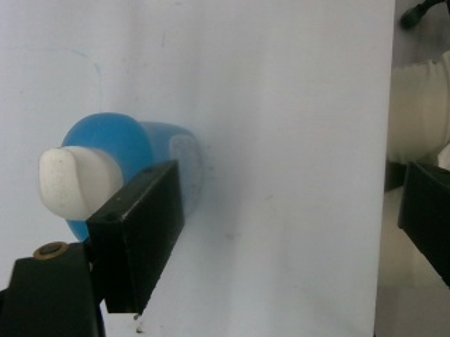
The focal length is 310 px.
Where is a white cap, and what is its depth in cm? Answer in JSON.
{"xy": [80, 173], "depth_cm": 12.4}
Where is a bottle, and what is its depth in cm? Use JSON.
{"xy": [113, 145], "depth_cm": 14.8}
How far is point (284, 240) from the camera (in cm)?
32.7
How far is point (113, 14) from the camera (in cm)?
30.7
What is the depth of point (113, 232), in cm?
6.9
